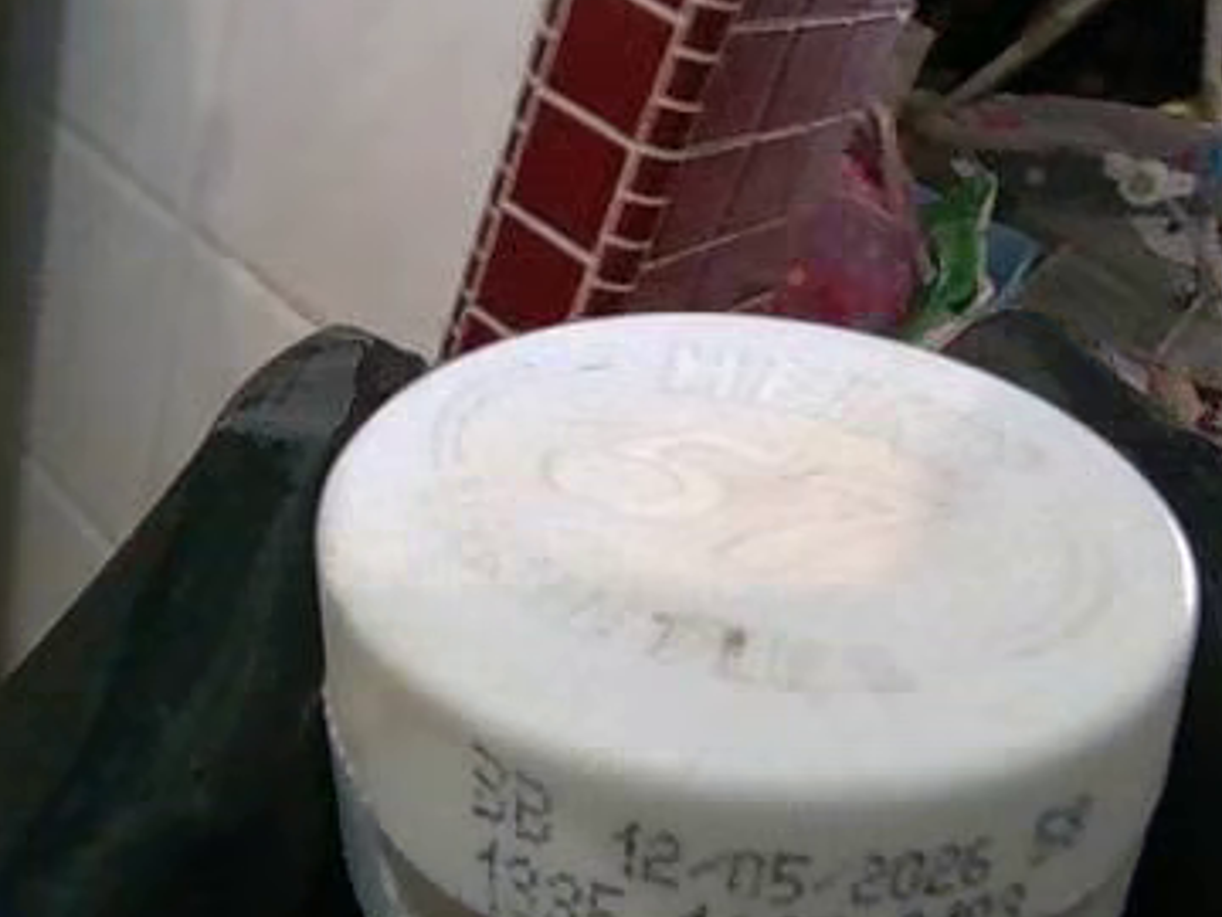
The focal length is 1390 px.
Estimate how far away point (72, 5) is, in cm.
67.8
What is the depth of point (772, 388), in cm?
7.4
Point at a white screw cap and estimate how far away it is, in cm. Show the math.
Pixel: (755, 619)
Opposite edges: (327, 721), (1176, 721)
Apparent span = 1176 - 327 = 849 px
Real span ≈ 3.6 cm
Depth = focal length × real span / apparent span = 1390 × 3.6 / 849 = 5.9 cm
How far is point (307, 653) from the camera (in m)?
0.061
